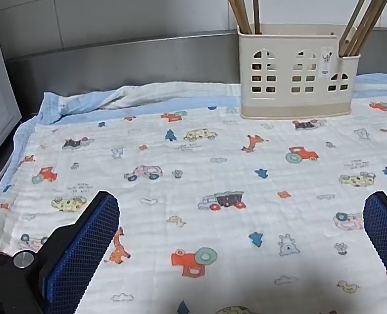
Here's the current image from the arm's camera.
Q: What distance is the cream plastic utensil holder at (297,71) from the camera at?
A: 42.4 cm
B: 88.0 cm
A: A
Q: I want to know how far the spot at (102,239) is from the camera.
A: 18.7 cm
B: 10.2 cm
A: B
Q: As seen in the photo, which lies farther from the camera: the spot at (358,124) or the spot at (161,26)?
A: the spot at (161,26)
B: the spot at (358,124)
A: A
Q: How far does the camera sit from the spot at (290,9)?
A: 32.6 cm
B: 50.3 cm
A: B
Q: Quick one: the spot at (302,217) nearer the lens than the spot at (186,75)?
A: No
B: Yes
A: B
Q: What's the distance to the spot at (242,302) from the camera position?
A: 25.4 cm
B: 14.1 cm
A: A
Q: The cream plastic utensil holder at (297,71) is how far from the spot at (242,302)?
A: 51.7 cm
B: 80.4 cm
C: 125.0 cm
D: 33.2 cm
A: D
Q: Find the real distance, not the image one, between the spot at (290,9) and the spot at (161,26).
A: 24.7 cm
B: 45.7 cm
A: A
